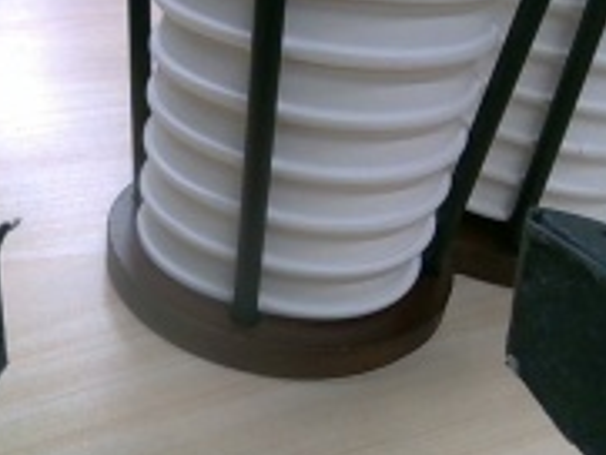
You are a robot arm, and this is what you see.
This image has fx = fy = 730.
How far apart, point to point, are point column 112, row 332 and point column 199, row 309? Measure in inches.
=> 1.0 in
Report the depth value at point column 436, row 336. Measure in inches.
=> 8.9 in
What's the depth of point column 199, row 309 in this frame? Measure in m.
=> 0.194 m
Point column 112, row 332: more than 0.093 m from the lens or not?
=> yes
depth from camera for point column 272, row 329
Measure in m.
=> 0.193 m
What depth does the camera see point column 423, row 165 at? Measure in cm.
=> 18.9 cm
